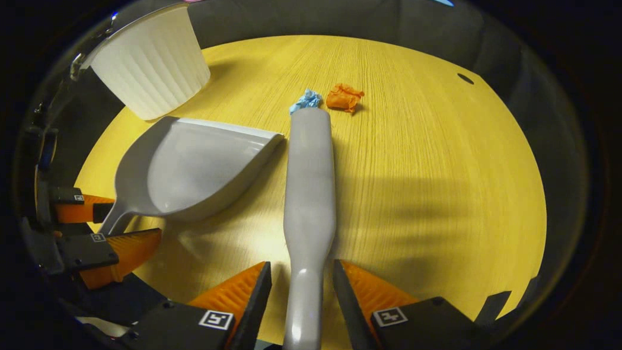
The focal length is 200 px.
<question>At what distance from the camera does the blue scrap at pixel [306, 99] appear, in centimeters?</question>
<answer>Depth: 20.8 cm.</answer>
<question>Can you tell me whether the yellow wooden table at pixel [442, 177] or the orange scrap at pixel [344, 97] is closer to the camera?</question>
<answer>That would be the yellow wooden table.</answer>
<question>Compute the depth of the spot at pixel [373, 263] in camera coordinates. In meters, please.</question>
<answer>0.131 m, roughly.</answer>
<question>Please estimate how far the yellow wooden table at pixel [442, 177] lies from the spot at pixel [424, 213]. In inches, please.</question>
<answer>Roughly 1.9 in in a straight line.</answer>
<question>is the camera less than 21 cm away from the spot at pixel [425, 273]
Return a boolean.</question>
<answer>True</answer>
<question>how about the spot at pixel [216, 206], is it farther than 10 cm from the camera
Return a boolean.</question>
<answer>True</answer>
